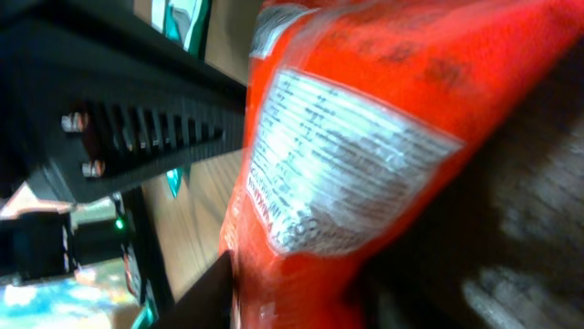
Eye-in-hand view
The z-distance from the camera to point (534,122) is 63 mm.
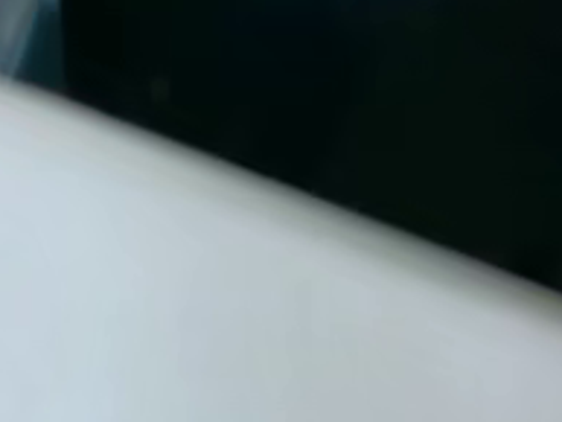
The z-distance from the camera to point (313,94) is 665 mm.
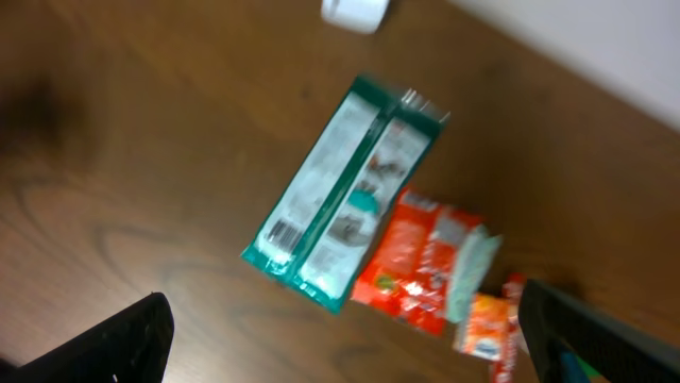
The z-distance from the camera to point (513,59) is 532 mm.
